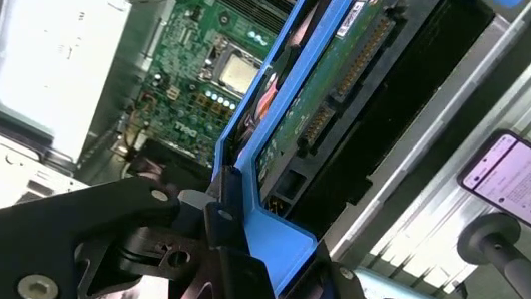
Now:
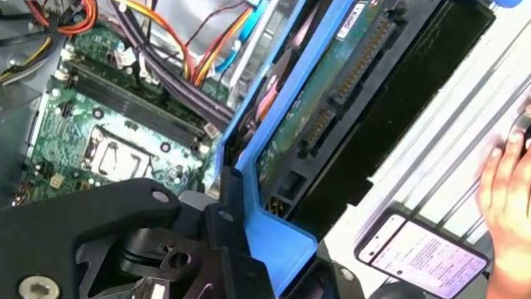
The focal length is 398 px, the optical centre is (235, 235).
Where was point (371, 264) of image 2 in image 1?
[473, 191]
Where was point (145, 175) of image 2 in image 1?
hidden
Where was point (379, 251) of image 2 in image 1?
[483, 176]
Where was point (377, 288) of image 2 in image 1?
[472, 220]
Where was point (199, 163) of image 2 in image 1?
hidden
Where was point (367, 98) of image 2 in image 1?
moved
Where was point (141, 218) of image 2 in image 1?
on the gripper
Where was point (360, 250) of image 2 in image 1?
[464, 175]
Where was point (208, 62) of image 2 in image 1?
out of view
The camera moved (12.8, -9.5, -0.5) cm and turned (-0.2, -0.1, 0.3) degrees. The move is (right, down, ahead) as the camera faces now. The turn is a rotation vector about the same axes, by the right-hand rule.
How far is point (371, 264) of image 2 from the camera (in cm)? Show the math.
Match in image 1: (473, 191)
Lens distortion: small
Corrected for the turn = (473, 191) rotated by (0.2, 0.1, -0.3) degrees = (474, 188)
Disparity in x = 474 - 371 = 103 px
Pixels from centre = 474 - 235 = 239 px
Depth = (focal length * move right - pixels from centre * move ahead) / disparity = (398 * 12.8 - 239 * (-0.5)) / 103 = (5094.4 - (-119.5)) / 103 = 5213.9 / 103 = 50.6 cm
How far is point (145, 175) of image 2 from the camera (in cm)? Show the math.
Match in image 1: hidden, so can't triangulate
Estimated depth ≈ 43.3 cm
